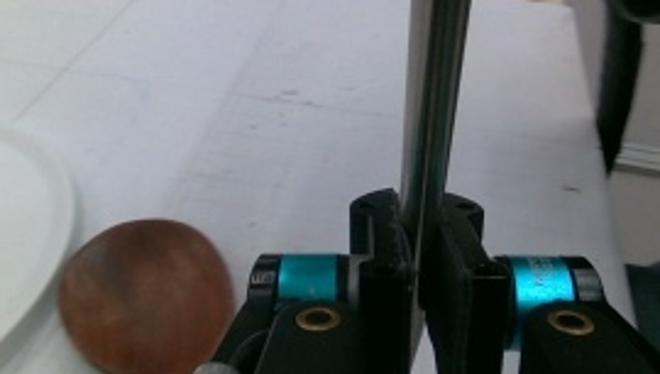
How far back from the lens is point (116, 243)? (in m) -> 0.265 meters
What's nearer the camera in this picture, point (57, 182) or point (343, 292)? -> Point (343, 292)
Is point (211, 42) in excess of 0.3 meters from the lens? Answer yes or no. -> Yes
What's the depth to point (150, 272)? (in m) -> 0.257 meters
